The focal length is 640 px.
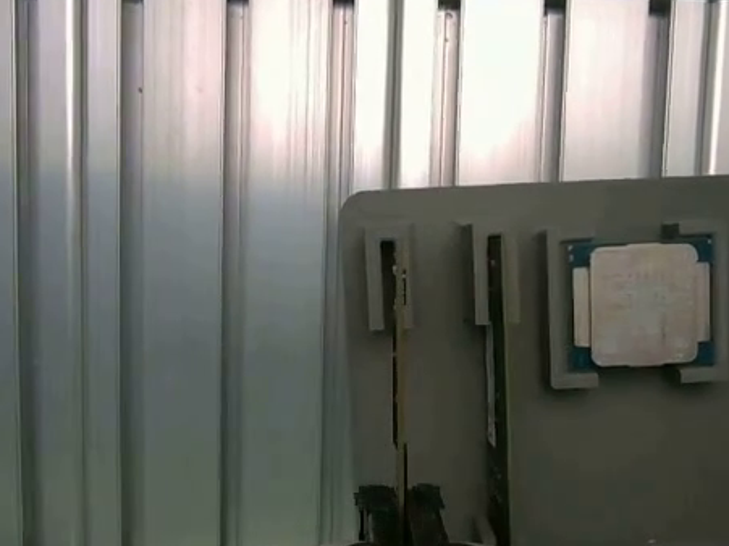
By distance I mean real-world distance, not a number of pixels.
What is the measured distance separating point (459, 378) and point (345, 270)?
0.193ft

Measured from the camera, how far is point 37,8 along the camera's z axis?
0.815ft

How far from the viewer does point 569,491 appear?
0.775 feet

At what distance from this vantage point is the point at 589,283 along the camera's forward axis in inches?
8.77

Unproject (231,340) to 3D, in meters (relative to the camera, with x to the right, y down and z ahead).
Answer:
(-0.051, 0.026, 0.247)

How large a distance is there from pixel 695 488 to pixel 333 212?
0.572 feet

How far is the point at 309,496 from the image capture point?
0.246 metres

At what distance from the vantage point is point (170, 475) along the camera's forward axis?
246mm

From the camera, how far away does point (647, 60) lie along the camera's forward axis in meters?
0.244

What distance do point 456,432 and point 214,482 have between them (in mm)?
97

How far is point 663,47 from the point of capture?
24.5 cm

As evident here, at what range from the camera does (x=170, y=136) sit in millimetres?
246

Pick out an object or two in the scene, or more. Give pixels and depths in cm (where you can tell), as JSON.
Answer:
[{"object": "ram", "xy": [400, 380]}, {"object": "square silver CPU", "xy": [645, 304], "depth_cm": 22.2}, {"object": "grey holder", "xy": [613, 477], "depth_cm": 23.6}]

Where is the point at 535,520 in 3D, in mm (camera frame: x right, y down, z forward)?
(65, 95, 236)

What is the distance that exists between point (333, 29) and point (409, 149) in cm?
5.5
